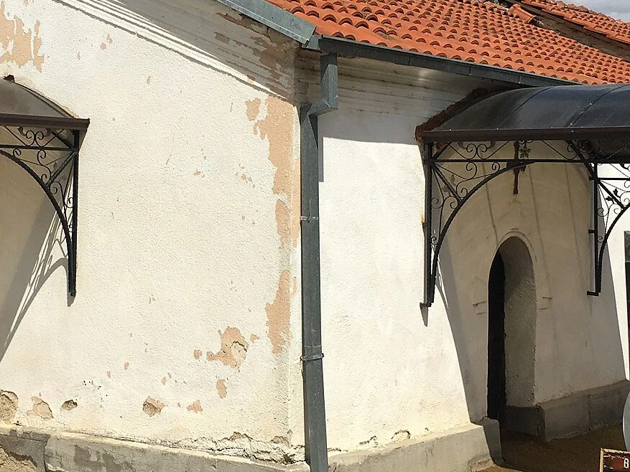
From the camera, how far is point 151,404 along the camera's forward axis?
9.31 meters

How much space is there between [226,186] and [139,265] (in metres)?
1.11

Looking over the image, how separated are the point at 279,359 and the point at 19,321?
2854 mm

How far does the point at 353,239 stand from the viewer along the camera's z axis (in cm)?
912

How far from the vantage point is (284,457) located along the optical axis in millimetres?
8644

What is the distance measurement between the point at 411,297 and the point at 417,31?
7.89 ft

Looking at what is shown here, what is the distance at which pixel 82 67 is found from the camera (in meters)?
9.75

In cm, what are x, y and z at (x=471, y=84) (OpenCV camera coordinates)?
(148, -145, 1061)

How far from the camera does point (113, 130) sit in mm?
9551

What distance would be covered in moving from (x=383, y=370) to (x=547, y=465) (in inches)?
94.7

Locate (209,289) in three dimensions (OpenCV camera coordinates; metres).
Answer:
(-0.85, 0.43, 8.98)

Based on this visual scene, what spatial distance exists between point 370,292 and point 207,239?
142cm

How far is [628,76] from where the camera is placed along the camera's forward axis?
14.0 meters

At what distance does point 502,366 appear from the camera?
1192cm

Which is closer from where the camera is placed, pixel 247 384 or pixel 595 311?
pixel 247 384

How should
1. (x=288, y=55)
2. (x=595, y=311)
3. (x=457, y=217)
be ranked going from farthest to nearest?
1. (x=595, y=311)
2. (x=457, y=217)
3. (x=288, y=55)

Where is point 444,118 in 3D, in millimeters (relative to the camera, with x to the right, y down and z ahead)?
(1156, -1065, 10047)

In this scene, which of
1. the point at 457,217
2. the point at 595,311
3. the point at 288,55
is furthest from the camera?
the point at 595,311

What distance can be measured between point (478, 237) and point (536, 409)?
212cm

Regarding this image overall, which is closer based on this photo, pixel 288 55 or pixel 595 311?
pixel 288 55

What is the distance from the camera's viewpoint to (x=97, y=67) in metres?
9.65

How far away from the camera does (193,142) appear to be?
29.8 feet

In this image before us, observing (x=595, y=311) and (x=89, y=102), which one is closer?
(x=89, y=102)
